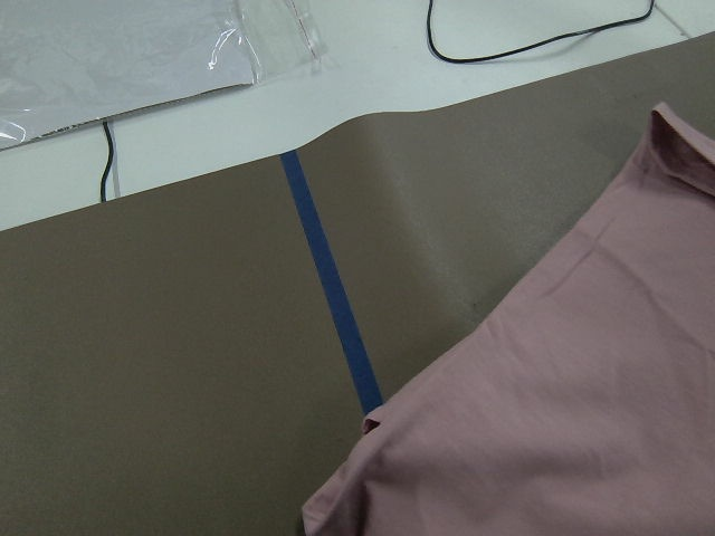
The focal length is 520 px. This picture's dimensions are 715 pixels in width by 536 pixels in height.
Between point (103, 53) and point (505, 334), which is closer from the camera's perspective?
point (505, 334)

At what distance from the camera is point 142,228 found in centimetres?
29.3

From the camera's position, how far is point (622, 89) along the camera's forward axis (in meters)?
0.323

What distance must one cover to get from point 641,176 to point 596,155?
0.027m

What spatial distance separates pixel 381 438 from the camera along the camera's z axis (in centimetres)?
22.5

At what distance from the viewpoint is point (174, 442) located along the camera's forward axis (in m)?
0.232

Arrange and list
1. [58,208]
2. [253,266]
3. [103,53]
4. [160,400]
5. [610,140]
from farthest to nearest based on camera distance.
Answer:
[103,53] > [58,208] > [610,140] > [253,266] > [160,400]

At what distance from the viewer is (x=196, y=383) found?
245mm

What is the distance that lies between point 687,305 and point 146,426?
26.0cm

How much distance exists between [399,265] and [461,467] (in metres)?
0.102

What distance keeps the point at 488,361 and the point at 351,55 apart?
38.3 cm

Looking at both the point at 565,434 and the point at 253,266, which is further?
the point at 253,266

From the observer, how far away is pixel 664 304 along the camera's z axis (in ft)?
0.820

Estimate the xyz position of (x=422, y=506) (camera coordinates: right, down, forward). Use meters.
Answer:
(0.026, 0.096, 0.212)

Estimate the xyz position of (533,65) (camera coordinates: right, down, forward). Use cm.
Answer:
(16.7, -19.6, 49.5)

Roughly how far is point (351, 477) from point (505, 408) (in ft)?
0.241

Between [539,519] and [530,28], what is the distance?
0.478 meters

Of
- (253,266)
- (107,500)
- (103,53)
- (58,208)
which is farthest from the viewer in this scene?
(103,53)

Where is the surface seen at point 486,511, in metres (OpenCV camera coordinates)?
(0.052, 0.097, 0.209)

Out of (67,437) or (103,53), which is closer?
(67,437)

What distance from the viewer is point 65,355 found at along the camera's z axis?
257 millimetres

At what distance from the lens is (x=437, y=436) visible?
225 millimetres

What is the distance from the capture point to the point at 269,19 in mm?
552
